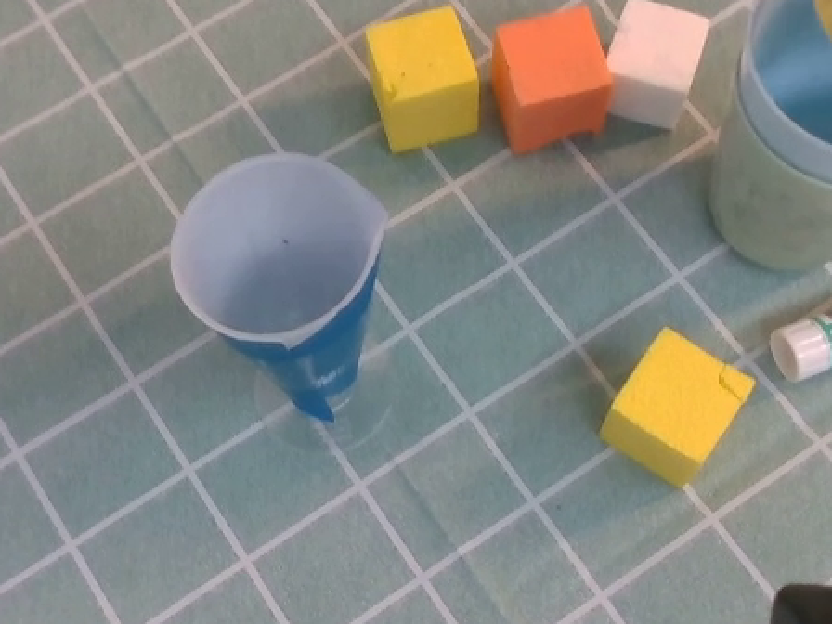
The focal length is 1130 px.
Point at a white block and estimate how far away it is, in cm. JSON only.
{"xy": [654, 54], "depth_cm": 42.4}
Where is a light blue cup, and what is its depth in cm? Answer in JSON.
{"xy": [275, 249], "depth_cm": 33.9}
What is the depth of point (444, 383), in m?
0.414
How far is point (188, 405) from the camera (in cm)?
41.4
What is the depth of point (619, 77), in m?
0.424
